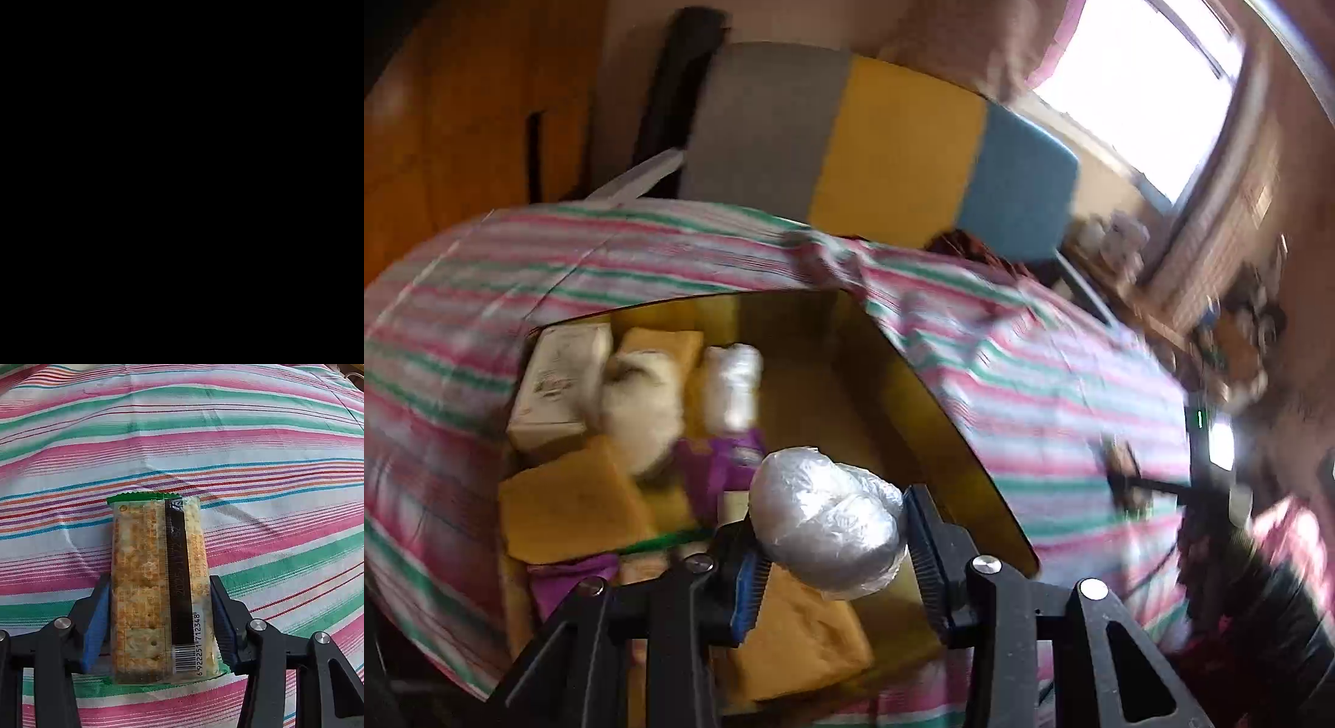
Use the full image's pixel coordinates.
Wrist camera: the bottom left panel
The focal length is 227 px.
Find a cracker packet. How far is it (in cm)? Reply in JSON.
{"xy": [159, 588], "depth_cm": 10.3}
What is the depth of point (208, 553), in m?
0.13
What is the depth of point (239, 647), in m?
0.07
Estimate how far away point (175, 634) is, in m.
0.09
